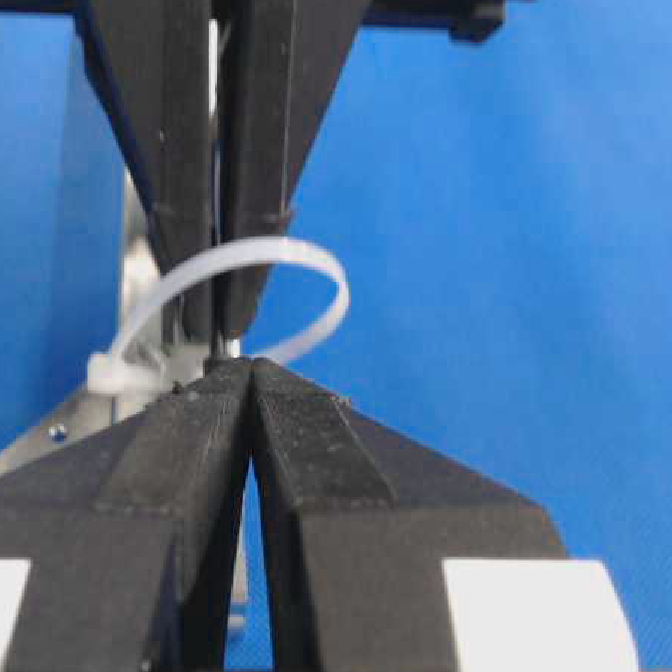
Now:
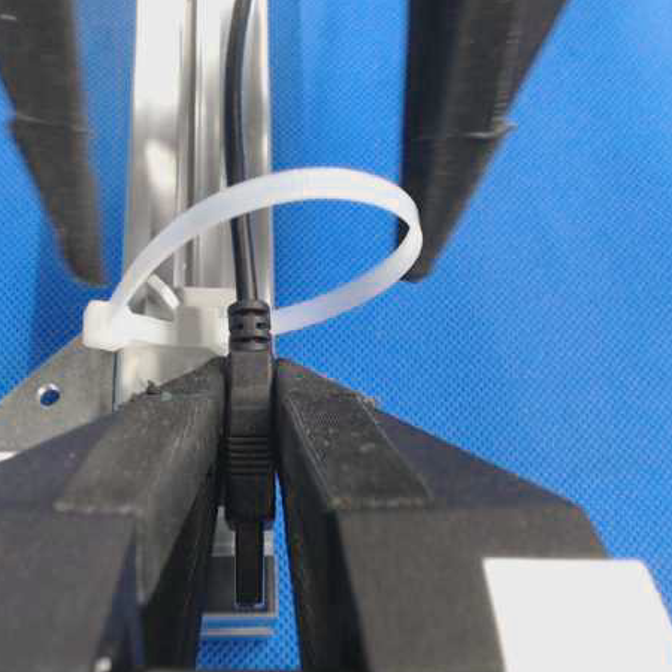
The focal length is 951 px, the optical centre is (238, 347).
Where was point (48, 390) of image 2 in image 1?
[57, 430]
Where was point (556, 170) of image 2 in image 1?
[480, 256]
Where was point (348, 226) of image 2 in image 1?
[306, 304]
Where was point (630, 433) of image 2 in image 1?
[548, 468]
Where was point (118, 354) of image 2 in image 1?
[115, 399]
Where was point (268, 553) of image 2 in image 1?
[238, 555]
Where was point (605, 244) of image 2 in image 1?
[523, 314]
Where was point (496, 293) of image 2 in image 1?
[432, 356]
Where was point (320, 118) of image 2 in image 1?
hidden
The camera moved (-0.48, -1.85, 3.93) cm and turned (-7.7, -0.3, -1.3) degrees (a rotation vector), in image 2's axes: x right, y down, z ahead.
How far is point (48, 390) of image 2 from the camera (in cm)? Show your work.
Match in image 1: (57, 430)
Lens distortion: small
With the camera's turn undone = (57, 430) rotated by (7.7, 0.3, 1.3) degrees = (62, 298)
Parallax in y = 298 - 390 = -92 px
Pixels from centre = 298 - 347 = -49 px
Depth = (focal length * move down - pixels from centre * move ahead) / parallax = (951 * (-1.85) - (-49) * 3.93) / (-92) = (-1759.35 - (-192.57)) / (-92) = -1566.78 / (-92) = 17.0 cm
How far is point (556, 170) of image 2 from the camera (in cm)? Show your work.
Match in image 1: (480, 256)
Lens distortion: small
With the camera's turn undone = (480, 256) rotated by (7.7, 0.3, 1.3) degrees = (494, 130)
Parallax in x = 494 - 556 = -62 px
Pixels from centre = 494 - 238 = 256 px
Depth = (focal length * move right - pixels from centre * move ahead) / parallax = (951 * (-0.48) - 256 * 3.93) / (-62) = (-456.48 - 1006.08) / (-62) = -1462.56 / (-62) = 23.6 cm
